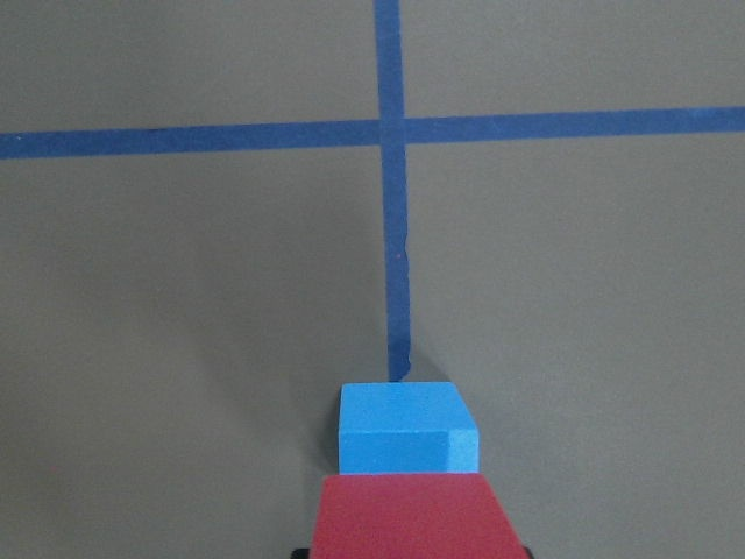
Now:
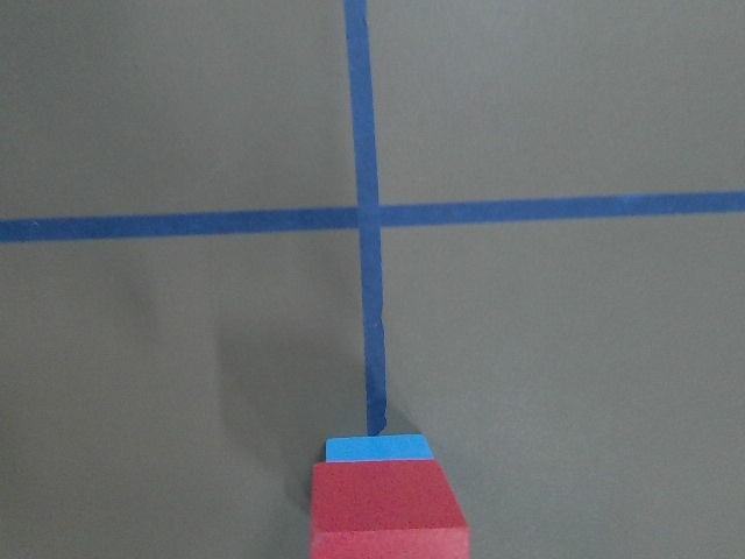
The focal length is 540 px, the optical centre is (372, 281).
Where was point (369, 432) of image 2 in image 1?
[390, 378]
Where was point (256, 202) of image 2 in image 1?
[264, 113]
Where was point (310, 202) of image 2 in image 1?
[325, 113]
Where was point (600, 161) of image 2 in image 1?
[664, 65]
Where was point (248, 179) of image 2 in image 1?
[254, 87]
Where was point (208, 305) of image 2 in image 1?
[211, 232]
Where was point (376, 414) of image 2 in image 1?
[398, 357]
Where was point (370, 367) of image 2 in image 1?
[393, 305]
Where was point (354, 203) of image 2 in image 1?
[376, 115]
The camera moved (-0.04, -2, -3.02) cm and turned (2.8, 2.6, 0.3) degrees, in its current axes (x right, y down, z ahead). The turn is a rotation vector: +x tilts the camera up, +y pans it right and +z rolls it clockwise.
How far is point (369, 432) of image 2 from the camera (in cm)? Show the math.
In image 1: (390, 378)
Lens distortion: small
Corrected for the turn = (390, 378) rotated by (-2.8, -2.6, -0.3) degrees = (366, 405)
Shift in y = 405 − 432 = -27 px
Pixels from centre = 405 − 281 = 124 px
Depth = (focal length × move down − pixels from centre × move ahead) / shift = (540 × (-2) − 124 × (-3.02)) / (-27) = (-1080 − (-374.48)) / (-27) = -705.52 / (-27) = 26.1 cm
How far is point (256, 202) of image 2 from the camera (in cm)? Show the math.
In image 1: (264, 113)
Lens distortion: small
Corrected for the turn = (264, 113) rotated by (-2.8, -2.6, -0.3) degrees = (239, 141)
Shift in y = 141 − 202 = -61 px
Pixels from centre = 141 − 281 = -140 px
Depth = (focal length × move down − pixels from centre × move ahead) / shift = (540 × (-2) − (-140) × (-3.02)) / (-61) = (-1080 − 422.8) / (-61) = -1502.8 / (-61) = 24.6 cm
